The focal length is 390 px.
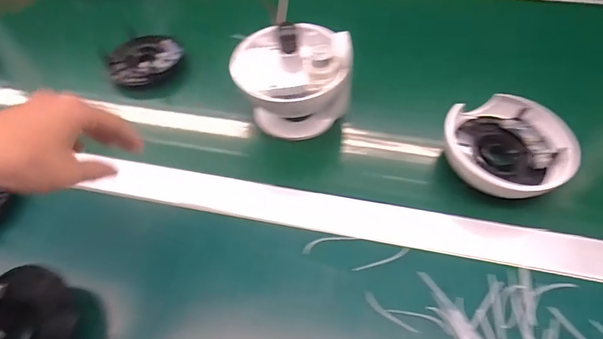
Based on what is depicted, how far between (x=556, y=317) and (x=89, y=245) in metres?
0.424

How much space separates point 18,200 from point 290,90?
0.982 ft

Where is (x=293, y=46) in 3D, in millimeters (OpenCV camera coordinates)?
(-8, -125, 393)

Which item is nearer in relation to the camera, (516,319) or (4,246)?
(516,319)

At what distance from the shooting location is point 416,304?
320 millimetres

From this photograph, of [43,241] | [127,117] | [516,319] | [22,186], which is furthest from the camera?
[43,241]

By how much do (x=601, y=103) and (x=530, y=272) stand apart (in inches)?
25.43

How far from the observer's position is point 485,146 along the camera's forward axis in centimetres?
40.2

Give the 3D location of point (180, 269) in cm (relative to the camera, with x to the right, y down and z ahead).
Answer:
(-11.3, 9.4, 36.1)

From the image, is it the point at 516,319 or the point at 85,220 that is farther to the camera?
the point at 85,220

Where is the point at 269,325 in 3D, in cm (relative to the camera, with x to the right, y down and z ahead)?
(-2.7, 12.9, 31.9)

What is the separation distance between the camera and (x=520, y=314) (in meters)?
0.311

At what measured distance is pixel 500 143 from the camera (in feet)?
1.317

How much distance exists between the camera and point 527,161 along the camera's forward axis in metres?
0.392

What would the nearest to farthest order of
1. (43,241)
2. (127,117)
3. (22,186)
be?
(22,186) → (127,117) → (43,241)

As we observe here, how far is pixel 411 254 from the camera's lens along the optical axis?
346mm

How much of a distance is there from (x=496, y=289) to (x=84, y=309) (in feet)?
1.119

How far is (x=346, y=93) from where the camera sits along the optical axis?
424 mm

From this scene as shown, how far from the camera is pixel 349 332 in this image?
1.016ft

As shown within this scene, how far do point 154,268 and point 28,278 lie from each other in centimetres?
9.8

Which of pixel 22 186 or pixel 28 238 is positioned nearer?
pixel 22 186

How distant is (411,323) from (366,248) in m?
0.073

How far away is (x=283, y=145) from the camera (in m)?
0.464
